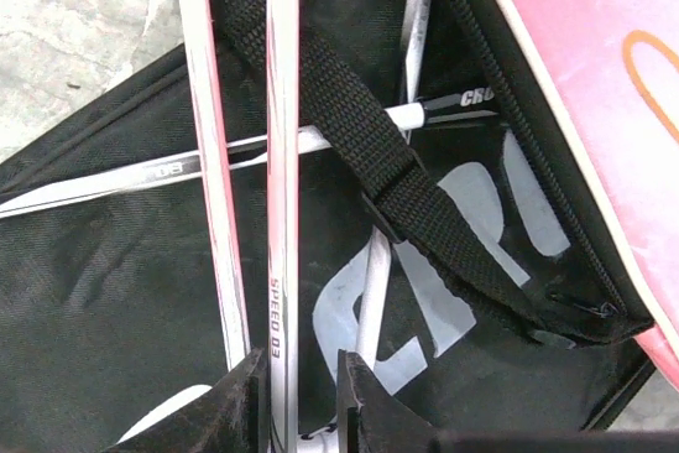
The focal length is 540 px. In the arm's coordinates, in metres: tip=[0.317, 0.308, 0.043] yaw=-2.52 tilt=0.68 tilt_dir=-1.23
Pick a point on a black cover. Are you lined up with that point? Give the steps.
Black cover: pixel (16, 333)
Spot straight below the gripper: (290, 332)
Offset right in the image ≈ -0.080 m
Offset up in the image ≈ 0.007 m
Image right, in the arm's axes = (cos(yaw), sin(yaw)) = (cos(-2.52), sin(-2.52)) = (-0.813, -0.582)
Image up, in the arm's axes = (-sin(yaw), cos(yaw)) = (0.582, -0.813)
Move = offset right * image right + offset up * image up = -0.080 * (-0.813, -0.582) + 0.007 * (0.582, -0.813) = (0.069, 0.041) m
Target = tip + move = (0.317, 0.308) + (0.069, 0.041) = (0.386, 0.349) m
Length of the move = sqrt(0.069^2 + 0.041^2) = 0.080 m
Lined up (within 0.02 m)? 0.080 >= 0.02, so no
